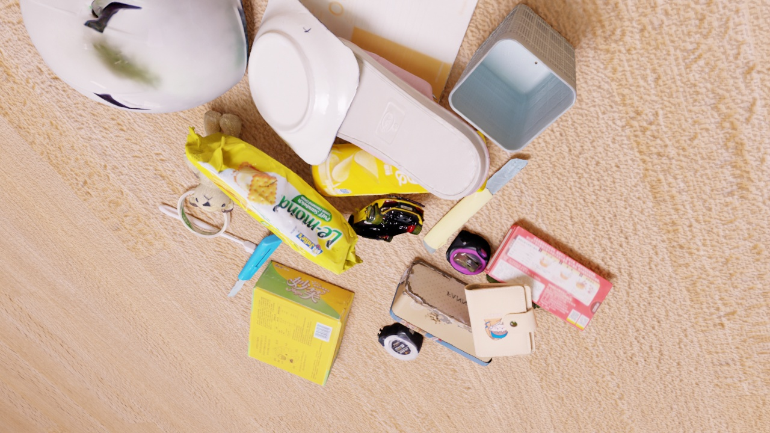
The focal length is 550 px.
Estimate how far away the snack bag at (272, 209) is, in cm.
72.1
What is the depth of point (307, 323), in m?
0.930
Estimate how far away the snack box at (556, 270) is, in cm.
72.6
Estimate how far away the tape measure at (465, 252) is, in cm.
76.0
